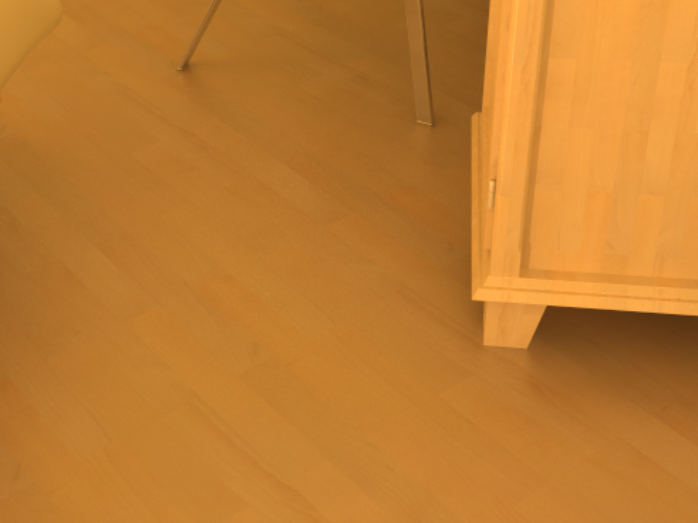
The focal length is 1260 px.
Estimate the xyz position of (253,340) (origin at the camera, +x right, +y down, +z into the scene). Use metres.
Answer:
(-0.14, 0.12, 1.86)

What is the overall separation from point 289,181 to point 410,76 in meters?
0.44

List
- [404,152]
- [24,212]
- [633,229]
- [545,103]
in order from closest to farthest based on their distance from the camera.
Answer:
[545,103] < [633,229] < [24,212] < [404,152]

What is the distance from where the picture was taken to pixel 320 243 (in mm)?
2050

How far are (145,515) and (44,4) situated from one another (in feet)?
2.89

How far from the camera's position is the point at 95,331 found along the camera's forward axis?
73.5 inches

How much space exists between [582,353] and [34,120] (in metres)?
1.12

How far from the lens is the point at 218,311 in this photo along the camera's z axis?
191 centimetres

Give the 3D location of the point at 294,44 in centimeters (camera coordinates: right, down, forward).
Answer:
(-11, -45, 260)

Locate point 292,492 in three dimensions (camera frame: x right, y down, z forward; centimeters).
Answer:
(-7, 29, 163)

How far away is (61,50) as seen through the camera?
2.58m

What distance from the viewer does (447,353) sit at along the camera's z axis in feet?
6.06

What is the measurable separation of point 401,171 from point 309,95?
1.02 feet

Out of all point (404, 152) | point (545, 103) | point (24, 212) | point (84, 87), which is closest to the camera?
point (545, 103)

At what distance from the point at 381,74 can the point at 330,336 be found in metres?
0.79

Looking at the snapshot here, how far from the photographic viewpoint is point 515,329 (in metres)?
1.84

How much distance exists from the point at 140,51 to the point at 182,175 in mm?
484

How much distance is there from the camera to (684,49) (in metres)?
1.57

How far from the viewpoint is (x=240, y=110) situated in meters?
2.38

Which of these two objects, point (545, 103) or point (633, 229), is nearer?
point (545, 103)

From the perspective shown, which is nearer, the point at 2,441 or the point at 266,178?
the point at 2,441

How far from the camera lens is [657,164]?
1678 millimetres

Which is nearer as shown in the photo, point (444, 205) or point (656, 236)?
point (656, 236)
